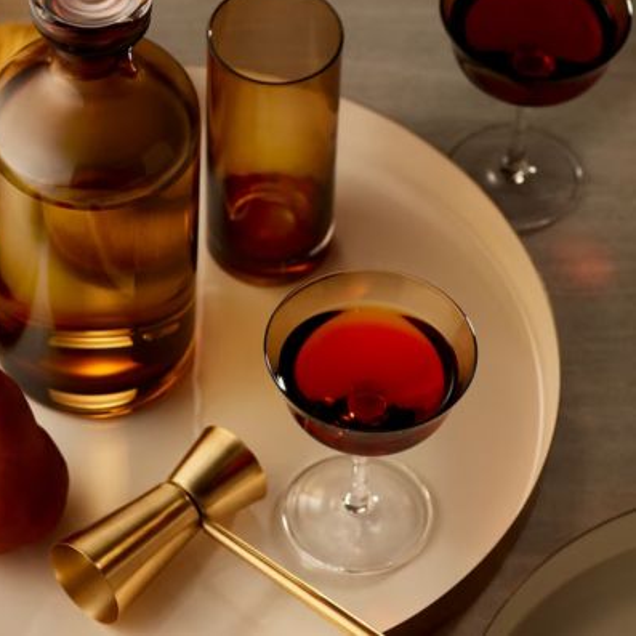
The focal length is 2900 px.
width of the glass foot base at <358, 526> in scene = 0.07 metres.
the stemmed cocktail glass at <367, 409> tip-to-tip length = 0.14 metres.
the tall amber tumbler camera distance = 1.40 metres.
